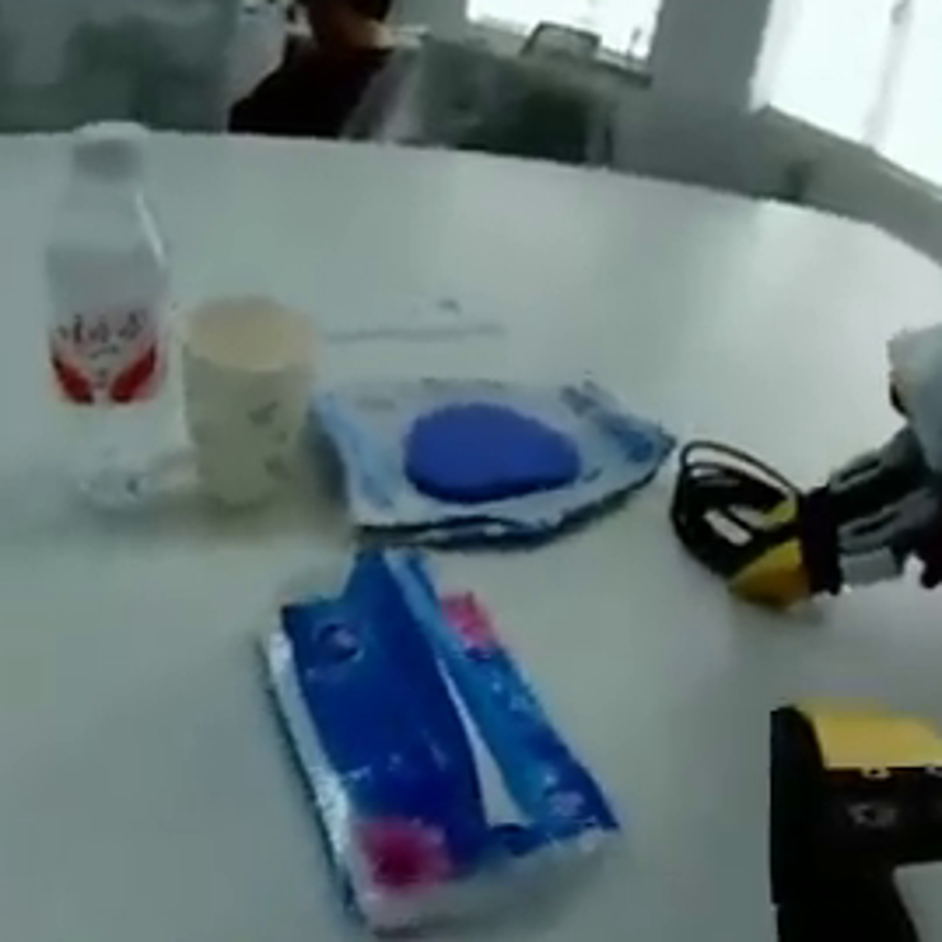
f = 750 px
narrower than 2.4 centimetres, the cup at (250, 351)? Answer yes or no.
No

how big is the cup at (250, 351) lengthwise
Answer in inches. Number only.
4.0

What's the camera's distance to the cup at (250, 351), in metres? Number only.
0.343

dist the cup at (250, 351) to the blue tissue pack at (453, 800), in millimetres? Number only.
215

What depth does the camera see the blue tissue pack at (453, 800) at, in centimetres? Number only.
21.5

